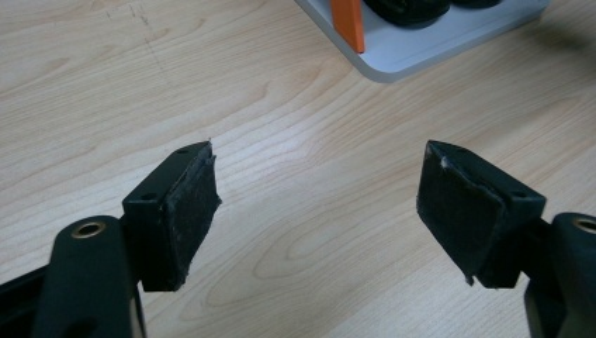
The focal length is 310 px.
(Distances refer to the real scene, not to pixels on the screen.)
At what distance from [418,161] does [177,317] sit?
18.6 centimetres

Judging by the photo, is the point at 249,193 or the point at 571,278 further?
the point at 249,193

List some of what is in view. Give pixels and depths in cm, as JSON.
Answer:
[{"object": "orange post", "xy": [350, 23], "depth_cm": 24.7}]

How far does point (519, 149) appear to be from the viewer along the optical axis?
23.8 centimetres

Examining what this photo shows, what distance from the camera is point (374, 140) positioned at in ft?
0.758

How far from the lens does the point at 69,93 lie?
229 millimetres

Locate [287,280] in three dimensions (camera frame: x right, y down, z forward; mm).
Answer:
(-6, 65, 178)

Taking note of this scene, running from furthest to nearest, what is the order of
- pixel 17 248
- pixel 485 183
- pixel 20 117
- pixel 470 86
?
pixel 470 86 → pixel 20 117 → pixel 17 248 → pixel 485 183

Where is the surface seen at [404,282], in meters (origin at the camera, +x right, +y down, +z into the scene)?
(0.064, 0.068, 0.183)

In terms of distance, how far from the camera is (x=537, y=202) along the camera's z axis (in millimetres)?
70

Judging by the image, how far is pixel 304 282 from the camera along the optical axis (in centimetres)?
17.8

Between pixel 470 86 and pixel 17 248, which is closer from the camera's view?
pixel 17 248

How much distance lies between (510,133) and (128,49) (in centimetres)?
32.4

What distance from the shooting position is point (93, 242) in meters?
0.067

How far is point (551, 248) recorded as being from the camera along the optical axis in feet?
0.214

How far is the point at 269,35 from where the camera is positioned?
0.277 m

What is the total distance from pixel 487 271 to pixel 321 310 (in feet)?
0.374

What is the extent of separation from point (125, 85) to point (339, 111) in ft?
0.553
